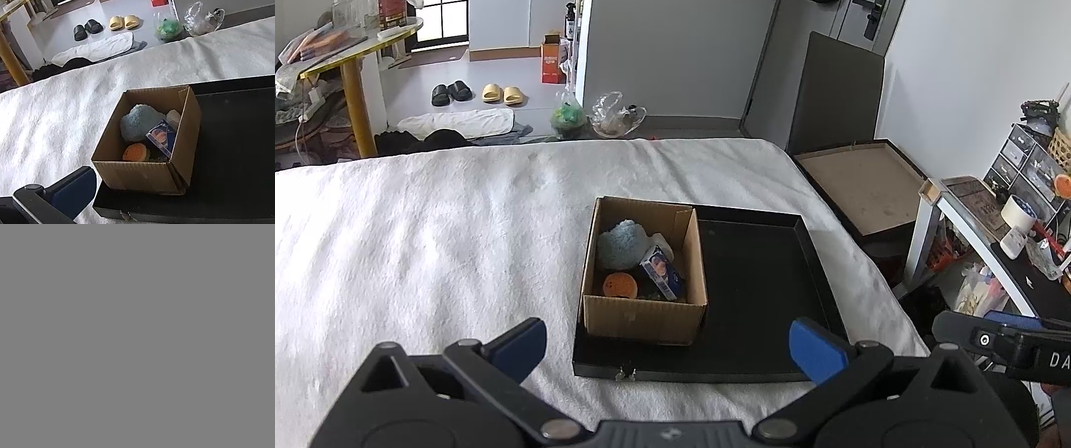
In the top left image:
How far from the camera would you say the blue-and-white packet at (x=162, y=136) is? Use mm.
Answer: About 536 millimeters from the camera.
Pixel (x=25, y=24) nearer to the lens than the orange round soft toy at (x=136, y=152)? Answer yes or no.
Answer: no
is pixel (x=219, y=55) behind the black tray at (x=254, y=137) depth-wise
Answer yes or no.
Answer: yes
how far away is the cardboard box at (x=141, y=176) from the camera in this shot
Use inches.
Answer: Its depth is about 18.5 inches.
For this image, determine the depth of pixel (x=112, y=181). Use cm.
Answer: Close to 50.8 centimeters.
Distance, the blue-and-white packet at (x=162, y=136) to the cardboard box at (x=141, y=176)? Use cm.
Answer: Approximately 9.9 centimeters.
